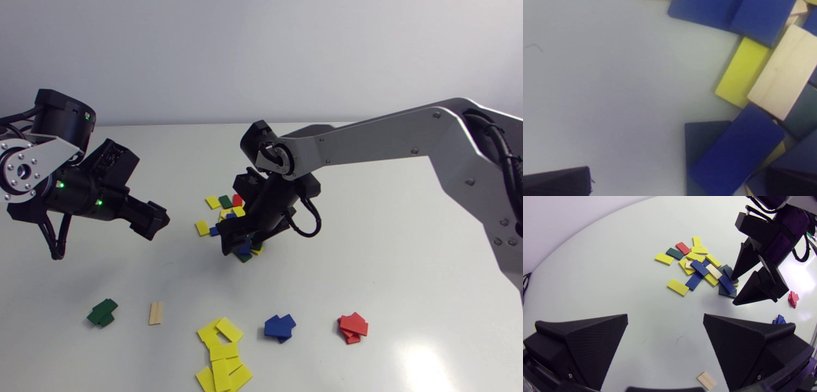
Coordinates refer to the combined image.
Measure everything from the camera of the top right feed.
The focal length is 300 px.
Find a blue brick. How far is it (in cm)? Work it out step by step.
Position in the image: (735, 151)
Edges: (705, 190), (770, 115)
Size in the image = √((770 - 705)² + (190 - 115)²) = 99 px
Physical size ≈ 4.3 cm
Distance = focal length · physical size / size in the image = 300 · 4.3 / 99 = 13.0 cm
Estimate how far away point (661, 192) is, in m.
0.144
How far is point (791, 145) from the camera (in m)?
0.124
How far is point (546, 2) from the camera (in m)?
0.190
